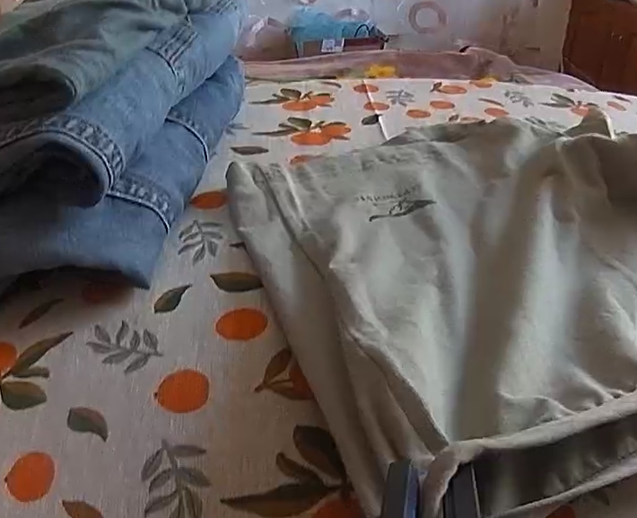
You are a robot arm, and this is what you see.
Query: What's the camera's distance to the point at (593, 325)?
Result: 0.210 m
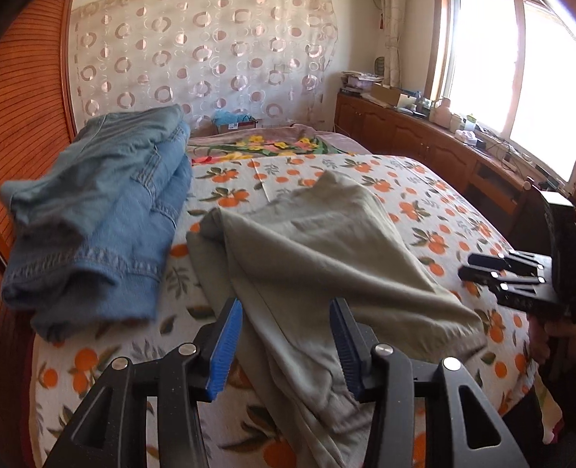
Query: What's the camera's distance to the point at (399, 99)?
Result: 1.445 m
